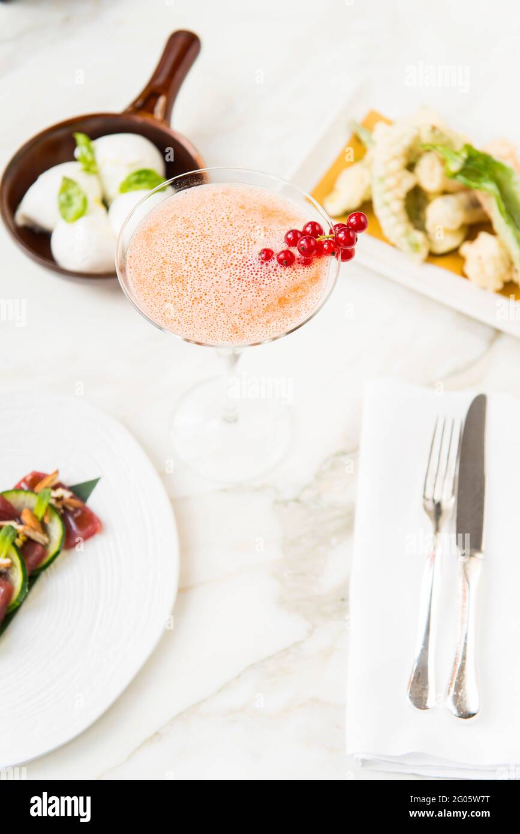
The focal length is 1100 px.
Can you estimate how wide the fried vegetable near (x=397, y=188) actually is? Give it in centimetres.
I'd put it at 3.0 cm.
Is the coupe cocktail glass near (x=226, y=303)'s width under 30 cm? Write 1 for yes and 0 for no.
1
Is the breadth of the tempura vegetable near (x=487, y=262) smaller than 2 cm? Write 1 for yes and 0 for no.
0
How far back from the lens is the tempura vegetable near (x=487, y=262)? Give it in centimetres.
Around 74.0 cm.
